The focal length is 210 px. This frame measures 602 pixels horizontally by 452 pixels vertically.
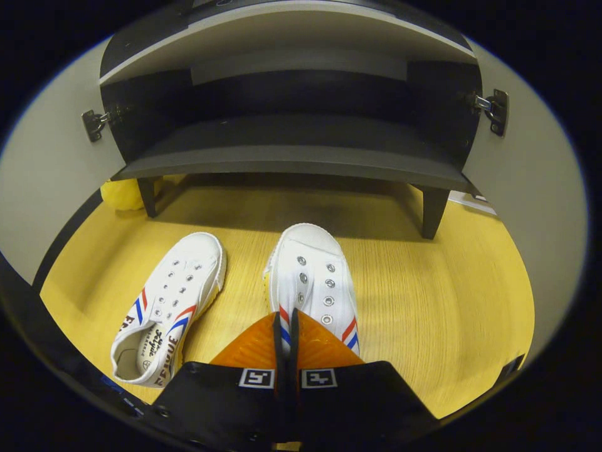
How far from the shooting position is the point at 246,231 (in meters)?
0.259

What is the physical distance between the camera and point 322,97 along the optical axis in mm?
306

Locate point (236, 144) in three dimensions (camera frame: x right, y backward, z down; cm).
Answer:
(-7.1, -20.1, -10.6)

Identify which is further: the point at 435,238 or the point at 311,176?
the point at 311,176

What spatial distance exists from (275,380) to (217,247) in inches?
6.96

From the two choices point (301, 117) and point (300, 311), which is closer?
point (300, 311)

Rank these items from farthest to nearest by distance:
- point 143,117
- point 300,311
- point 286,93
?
point 286,93 > point 143,117 > point 300,311

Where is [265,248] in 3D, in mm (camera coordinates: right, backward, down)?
(-43, -239, 32)

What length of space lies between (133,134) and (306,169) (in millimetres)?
279

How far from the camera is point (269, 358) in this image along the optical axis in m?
0.080

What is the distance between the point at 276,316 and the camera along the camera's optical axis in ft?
0.405

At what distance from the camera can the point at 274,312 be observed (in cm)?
12.9

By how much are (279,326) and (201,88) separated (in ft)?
1.548

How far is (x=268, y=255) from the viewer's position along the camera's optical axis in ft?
0.763

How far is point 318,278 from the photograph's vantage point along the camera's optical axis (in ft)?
0.523

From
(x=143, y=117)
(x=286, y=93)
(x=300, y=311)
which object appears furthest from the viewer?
(x=286, y=93)

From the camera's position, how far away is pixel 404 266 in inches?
8.69

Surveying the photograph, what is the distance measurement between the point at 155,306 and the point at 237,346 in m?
0.116

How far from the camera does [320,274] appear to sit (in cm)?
16.2

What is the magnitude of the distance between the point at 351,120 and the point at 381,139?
0.095m

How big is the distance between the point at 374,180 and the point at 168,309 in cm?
37.9

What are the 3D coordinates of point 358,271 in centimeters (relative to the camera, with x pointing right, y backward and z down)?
(6.7, -21.8, 5.9)
